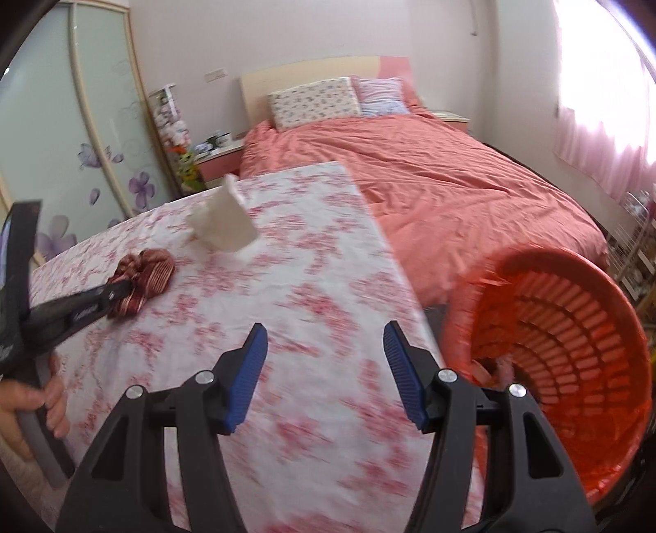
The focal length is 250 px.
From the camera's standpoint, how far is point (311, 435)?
12.1cm

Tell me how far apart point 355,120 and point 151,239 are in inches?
69.62

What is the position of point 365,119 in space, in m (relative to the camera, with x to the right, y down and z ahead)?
(0.297, -1.133, 1.663)

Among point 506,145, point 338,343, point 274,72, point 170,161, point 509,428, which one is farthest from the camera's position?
point 506,145

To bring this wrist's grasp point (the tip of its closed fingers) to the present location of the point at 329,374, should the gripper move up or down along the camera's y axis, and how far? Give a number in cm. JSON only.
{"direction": "down", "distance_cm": 3.0}

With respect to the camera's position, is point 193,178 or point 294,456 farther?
point 193,178

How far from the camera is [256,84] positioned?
159.9cm

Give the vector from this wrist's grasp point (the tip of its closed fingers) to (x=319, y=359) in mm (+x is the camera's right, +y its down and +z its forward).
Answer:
(-6, 23, 28)

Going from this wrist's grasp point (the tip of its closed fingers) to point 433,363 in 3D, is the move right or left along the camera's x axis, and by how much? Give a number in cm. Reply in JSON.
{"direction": "right", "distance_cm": 3.9}

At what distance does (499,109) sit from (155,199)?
356.0 centimetres

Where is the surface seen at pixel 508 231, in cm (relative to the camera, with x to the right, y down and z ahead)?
(52.0, -10.4, 58.0)

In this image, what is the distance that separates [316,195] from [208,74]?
2.168 metres

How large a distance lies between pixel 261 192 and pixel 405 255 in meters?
0.365

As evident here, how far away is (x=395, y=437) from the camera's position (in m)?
0.114

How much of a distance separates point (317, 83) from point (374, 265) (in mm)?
2014

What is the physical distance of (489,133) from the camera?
2194 mm

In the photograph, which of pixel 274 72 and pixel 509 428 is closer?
pixel 509 428

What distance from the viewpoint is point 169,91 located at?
137.8cm

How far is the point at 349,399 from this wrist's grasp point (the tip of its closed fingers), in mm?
44

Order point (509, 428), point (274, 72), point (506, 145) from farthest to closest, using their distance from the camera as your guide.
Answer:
1. point (506, 145)
2. point (274, 72)
3. point (509, 428)

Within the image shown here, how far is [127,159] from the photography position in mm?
1282

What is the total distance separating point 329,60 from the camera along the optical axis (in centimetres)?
157.6

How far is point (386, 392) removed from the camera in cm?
13.5

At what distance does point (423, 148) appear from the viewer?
3.745 feet

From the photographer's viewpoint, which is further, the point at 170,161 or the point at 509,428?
the point at 170,161

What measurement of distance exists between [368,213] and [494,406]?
23.5 cm

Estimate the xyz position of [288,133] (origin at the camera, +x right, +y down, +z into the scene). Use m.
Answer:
(-0.264, -0.948, 1.578)
